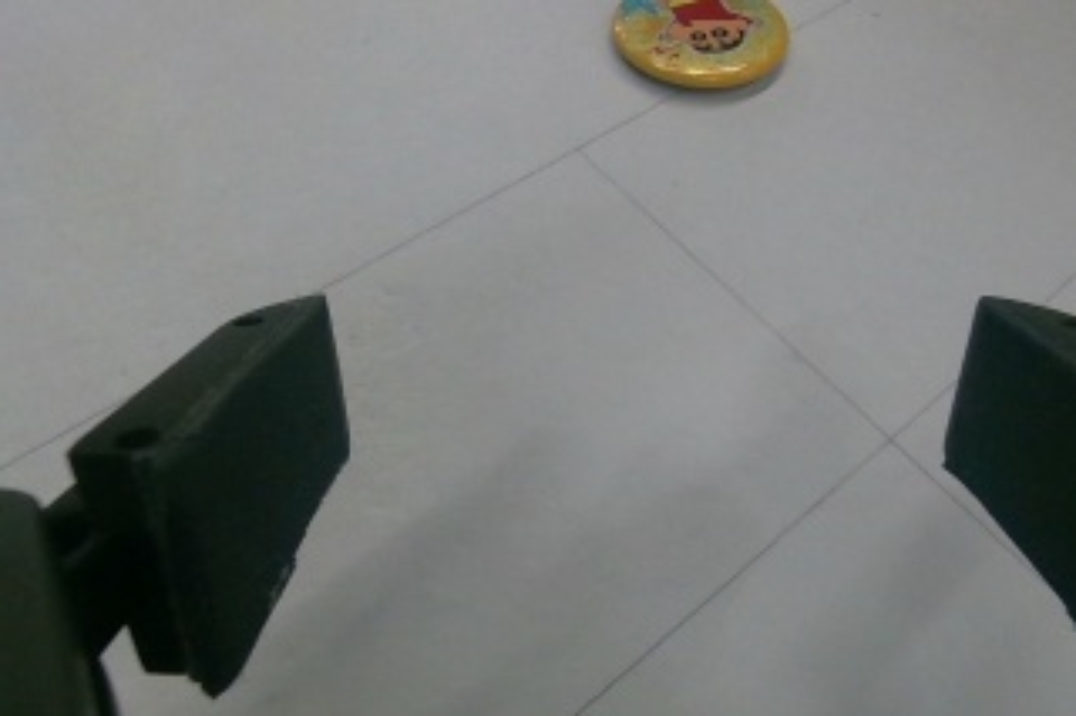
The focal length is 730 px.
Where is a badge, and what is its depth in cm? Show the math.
Position in the image: (701, 38)
Endpoints: (617, 45), (788, 45)
Apparent span = 788 - 617 = 171 px
Physical span ~ 4.2 cm
Depth = focal length * physical span / apparent span = 730 * 4.2 / 171 = 17.9 cm
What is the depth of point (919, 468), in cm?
13.1
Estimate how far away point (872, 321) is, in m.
0.146
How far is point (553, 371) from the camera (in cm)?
13.8
